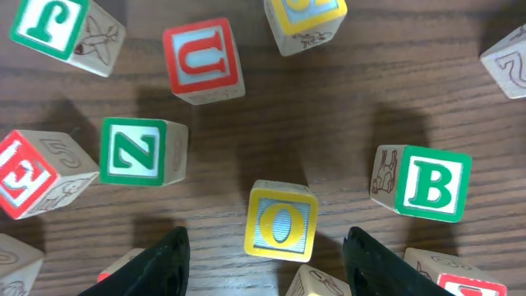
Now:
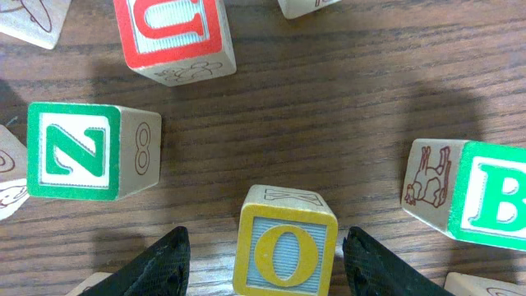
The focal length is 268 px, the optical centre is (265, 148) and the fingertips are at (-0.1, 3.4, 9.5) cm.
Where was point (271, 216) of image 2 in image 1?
[271, 197]
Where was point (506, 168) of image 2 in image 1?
[433, 163]
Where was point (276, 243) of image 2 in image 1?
[275, 217]
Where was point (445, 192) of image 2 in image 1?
[394, 181]
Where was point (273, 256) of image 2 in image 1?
[272, 226]
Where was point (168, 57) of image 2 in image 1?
[201, 87]
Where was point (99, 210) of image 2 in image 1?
[138, 199]
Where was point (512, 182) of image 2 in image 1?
[437, 173]
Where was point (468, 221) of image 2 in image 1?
[408, 201]
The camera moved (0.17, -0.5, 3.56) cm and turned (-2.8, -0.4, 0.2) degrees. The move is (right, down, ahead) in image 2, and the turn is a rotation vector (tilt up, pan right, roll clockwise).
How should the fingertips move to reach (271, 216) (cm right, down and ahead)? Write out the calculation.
In image 1: (271, 197)
Lens distortion: small
Corrected for the turn = (271, 197) rotated by (2.8, 0.4, -0.2) degrees = (273, 184)
Shift in y = 184 - 216 = -32 px
Pixels from centre = 184 - 148 = 36 px
Depth = (focal length * move down - pixels from centre * move ahead) / shift = (268 * (-0.5) - 36 * 3.56) / (-32) = (-134 - 128.16) / (-32) = -262.16 / (-32) = 8.2 cm
Right of the camera = (x - centre x) * depth / focal length = (271 - 265) * 8.2 / 268 = 0.2 cm
Down from the camera = (y - centre y) * depth / focal length = (216 - 148) * 8.2 / 268 = 2.1 cm
From the fingertips = (right, down, depth) - fingertips = (0.2, 2.1, 8.2) - (-0.1, 3.4, 9.5) = (0.3, -1.3, -1.3) cm
Between the fingers? maybe
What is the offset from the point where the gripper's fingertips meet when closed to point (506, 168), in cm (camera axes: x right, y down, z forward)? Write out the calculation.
In image 1: (433, 163)
Lens distortion: small
Corrected for the turn = (433, 163) rotated by (2.8, 0.4, -0.2) degrees = (435, 149)
Shift in x = 435 - 506 = -71 px
Pixels from centre = 435 - 265 = 170 px
Depth = (focal length * move right - pixels from centre * move ahead) / shift = (268 * 0.17 - 170 * 3.56) / (-71) = (45.56 - 605.2) / (-71) = -559.64 / (-71) = 7.9 cm
Right of the camera = (x - centre x) * depth / focal length = (506 - 265) * 7.9 / 268 = 7.1 cm
Down from the camera = (y - centre y) * depth / focal length = (168 - 148) * 7.9 / 268 = 0.6 cm
From the fingertips = (right, down, depth) - fingertips = (7.1, 0.6, 7.9) - (-0.1, 3.4, 9.5) = (7.2, -2.8, -1.6) cm
Between the fingers? no
